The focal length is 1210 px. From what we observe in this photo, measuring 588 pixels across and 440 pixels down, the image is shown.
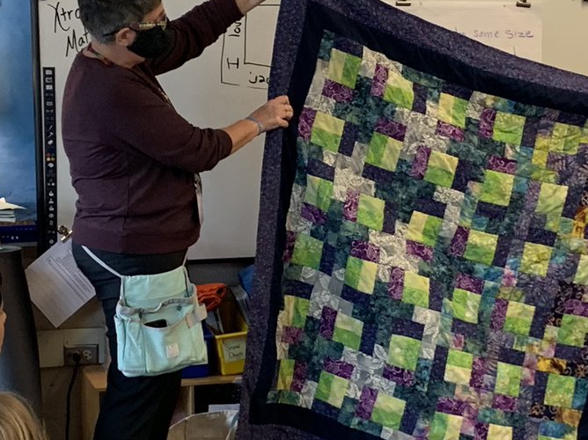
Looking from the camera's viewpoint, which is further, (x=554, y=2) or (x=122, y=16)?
(x=554, y=2)

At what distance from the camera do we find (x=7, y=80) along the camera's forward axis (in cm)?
359

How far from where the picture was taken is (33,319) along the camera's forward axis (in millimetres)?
3493

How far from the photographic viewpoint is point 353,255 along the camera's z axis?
10.4 ft

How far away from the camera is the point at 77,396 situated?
12.3 ft

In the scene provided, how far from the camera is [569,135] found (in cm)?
315

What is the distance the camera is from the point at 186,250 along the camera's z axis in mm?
2991

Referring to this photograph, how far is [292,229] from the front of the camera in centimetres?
317

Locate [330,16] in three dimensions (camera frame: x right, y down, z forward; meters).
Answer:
(0.09, -0.52, 3.12)

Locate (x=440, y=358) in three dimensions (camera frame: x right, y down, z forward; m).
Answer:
(0.39, 0.37, 3.18)

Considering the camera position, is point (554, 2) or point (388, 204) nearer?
point (388, 204)

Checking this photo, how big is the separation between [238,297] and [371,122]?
2.64 feet

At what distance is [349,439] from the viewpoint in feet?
10.5

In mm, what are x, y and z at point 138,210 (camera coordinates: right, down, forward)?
(-368, -21, 2915)

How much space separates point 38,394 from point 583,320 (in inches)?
60.4

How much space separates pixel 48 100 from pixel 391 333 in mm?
1217

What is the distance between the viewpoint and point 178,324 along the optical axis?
2.94 m

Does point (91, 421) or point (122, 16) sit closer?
point (122, 16)

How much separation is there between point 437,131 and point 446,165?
0.30 feet

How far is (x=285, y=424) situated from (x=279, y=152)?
2.36 ft

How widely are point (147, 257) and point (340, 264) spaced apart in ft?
1.73
